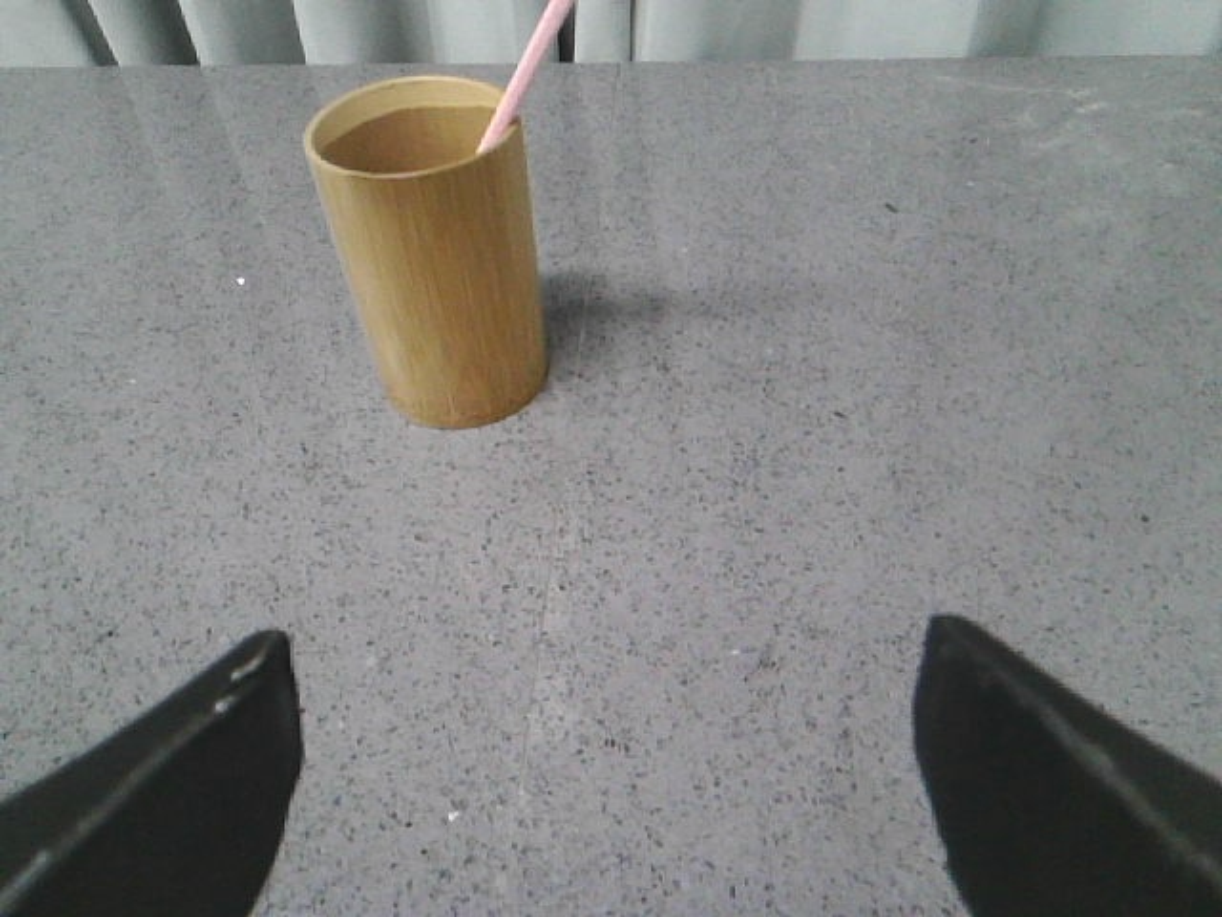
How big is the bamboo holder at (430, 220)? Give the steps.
Real span ~ 14.8 cm
Edge pixels: (394, 79), (502, 417)
Span in the image = sqrt((502 - 394)**2 + (417 - 79)**2) = 355 px
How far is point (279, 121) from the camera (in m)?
0.64
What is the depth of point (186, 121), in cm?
64.6
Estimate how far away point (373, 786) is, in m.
0.31
